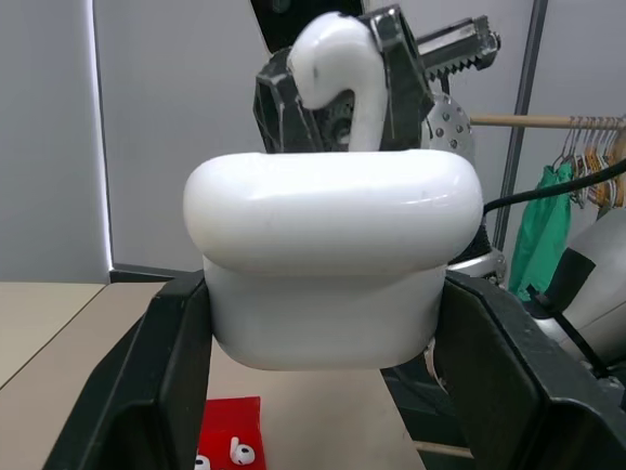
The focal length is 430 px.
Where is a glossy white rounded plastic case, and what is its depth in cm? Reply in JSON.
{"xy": [326, 248], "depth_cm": 7.1}
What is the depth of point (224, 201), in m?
0.071
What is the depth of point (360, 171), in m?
0.071
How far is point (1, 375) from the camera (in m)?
0.439
